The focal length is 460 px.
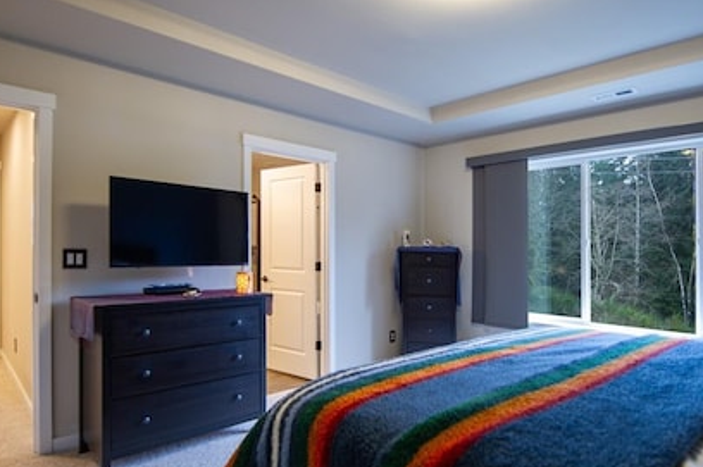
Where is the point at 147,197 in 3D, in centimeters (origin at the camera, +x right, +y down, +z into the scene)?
(-124, -22, 288)

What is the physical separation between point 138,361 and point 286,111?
222 cm

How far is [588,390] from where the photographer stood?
130cm

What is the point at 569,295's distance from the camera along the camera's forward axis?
13.3ft

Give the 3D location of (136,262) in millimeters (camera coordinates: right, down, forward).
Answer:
(-1268, 176, 2807)

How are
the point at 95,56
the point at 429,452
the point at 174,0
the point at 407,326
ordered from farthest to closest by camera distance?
the point at 407,326 > the point at 95,56 > the point at 174,0 > the point at 429,452

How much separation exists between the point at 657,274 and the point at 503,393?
3.04m

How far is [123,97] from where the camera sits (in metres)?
3.05

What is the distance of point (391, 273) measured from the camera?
4.69 meters

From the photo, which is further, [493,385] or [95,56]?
[95,56]

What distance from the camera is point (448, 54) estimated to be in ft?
9.83

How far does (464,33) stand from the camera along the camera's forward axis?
8.88 feet

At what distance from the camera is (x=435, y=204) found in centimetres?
489

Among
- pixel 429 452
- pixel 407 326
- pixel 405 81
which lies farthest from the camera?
pixel 407 326

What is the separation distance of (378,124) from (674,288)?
2778 millimetres

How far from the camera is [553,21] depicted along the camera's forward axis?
8.27 ft

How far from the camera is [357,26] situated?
8.71ft

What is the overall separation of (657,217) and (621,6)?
1.93m

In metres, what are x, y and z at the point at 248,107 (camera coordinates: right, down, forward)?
(-0.79, -0.98, 3.65)

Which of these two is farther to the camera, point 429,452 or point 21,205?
point 21,205

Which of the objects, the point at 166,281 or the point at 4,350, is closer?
the point at 166,281

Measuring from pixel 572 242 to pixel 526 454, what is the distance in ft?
11.7

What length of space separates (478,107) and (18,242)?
13.3ft
